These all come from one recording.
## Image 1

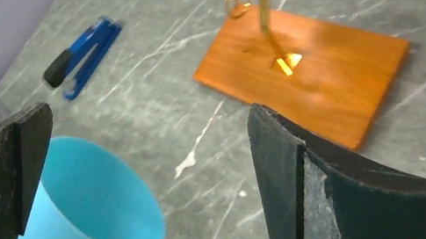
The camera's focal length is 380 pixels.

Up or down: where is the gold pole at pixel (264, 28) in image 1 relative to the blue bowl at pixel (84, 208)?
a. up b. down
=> a. up
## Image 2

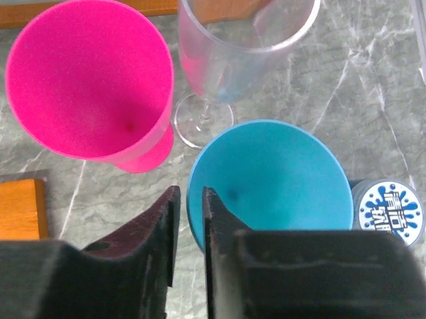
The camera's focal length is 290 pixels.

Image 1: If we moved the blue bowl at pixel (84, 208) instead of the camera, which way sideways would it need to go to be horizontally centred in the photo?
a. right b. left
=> a. right
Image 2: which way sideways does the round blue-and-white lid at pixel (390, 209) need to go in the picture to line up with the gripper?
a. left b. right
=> a. left
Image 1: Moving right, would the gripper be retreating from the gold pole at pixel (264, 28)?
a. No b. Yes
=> a. No
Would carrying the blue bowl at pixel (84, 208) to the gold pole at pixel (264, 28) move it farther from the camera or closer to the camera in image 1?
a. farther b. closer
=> a. farther
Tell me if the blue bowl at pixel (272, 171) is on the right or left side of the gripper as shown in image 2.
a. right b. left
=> a. right
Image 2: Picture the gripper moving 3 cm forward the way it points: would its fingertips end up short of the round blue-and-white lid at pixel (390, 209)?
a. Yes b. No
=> a. Yes
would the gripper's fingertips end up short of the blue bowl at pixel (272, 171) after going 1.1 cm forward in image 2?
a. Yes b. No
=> a. Yes
